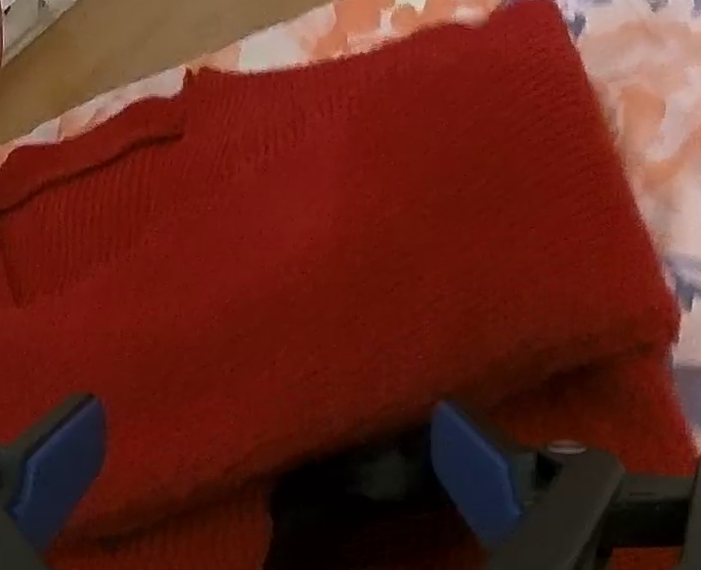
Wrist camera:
Query: So how far away from us is the point at (x=253, y=108) in this picture? Use centimetres. Roughly is fine.
Result: 33 cm
Query: How far into the scene is the point at (x=165, y=165), counting from the camera? Use centimetres. Roughly is fine.
Result: 33 cm
Query: how far away is the point at (x=435, y=112) from the camera in this shot
Use centimetres. Roughly is fine.
Result: 25 cm
Query: Is it the case that the point at (x=623, y=153) is closer to the camera than the point at (x=189, y=540)?
Result: No
